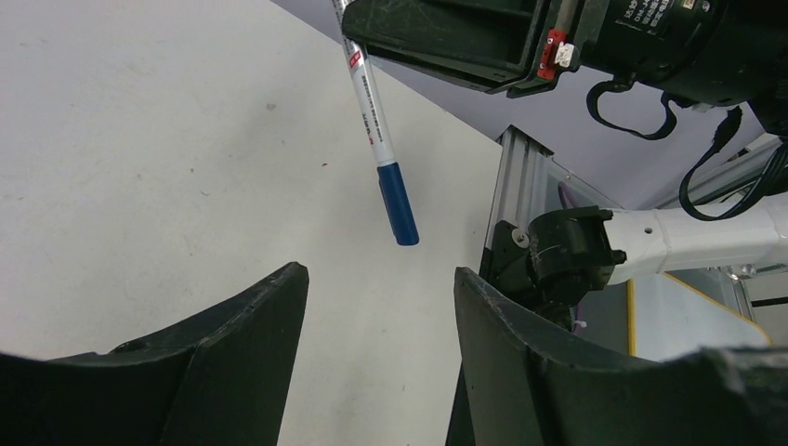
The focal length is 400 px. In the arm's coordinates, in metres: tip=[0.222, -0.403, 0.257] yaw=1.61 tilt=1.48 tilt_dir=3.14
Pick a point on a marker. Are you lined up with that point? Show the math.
Marker: pixel (389, 176)
Spot straight below the gripper: (259, 391)
Gap right in the picture ≈ 0.009 m
Gap up in the picture ≈ 0.061 m
Picture right, in the arm's axes = (cos(yaw), sin(yaw)) = (cos(1.61), sin(1.61)) = (-0.039, 0.999)
Picture up, in the arm's axes = (-sin(yaw), cos(yaw)) = (-0.999, -0.039)
Move = gap right × picture right + gap up × picture up = 0.009 × (-0.039, 0.999) + 0.061 × (-0.999, -0.039) = (-0.061, 0.007) m
Goal = tip + move = (0.222, -0.403) + (-0.061, 0.007) = (0.161, -0.396) m
Length of the move = √((-0.061)² + 0.007²) = 0.061 m
Lined up (within 0.02 m)? 0.061 ≥ 0.02, so no
